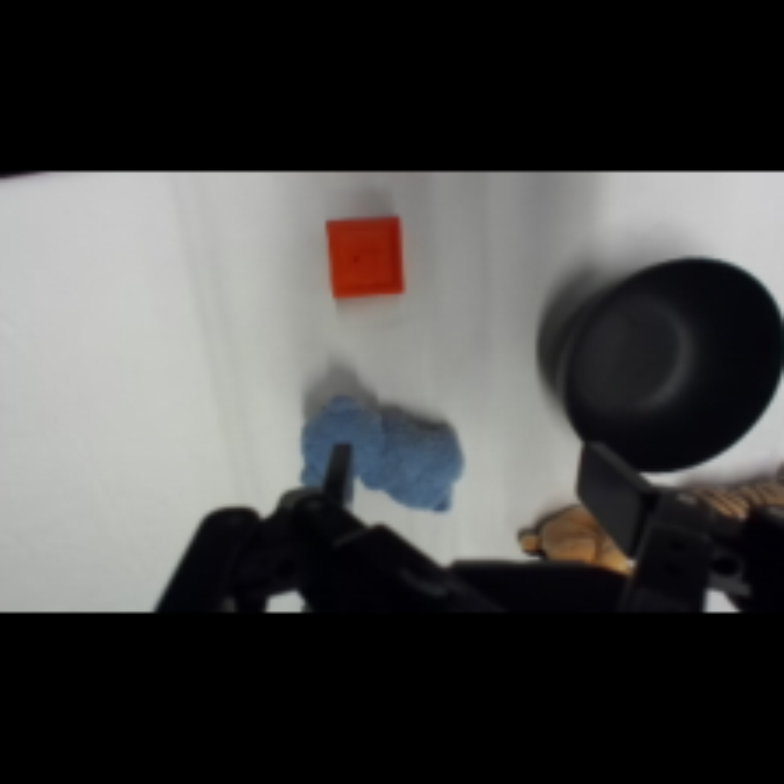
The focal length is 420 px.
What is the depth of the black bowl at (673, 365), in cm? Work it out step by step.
Actual size ~ 16.5 cm
Edges: (631, 278), (719, 453)
Apparent size = sqrt((719 - 631)**2 + (453 - 278)**2) = 196 px
Depth = focal length * actual size / apparent size = 420 * 16.5 / 196 = 35.4 cm
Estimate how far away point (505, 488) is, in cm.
42.9
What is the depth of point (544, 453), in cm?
41.9
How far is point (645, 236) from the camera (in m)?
0.365
